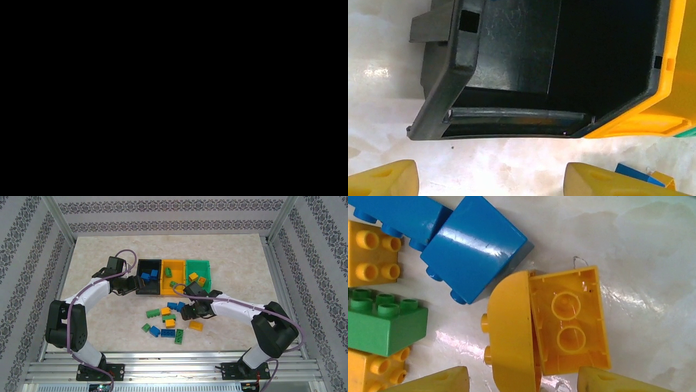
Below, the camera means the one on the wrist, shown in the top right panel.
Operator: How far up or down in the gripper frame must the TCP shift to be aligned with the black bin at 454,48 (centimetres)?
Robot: up by 4cm
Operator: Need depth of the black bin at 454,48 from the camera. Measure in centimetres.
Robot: ~9cm
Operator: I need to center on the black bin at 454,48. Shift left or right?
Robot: left
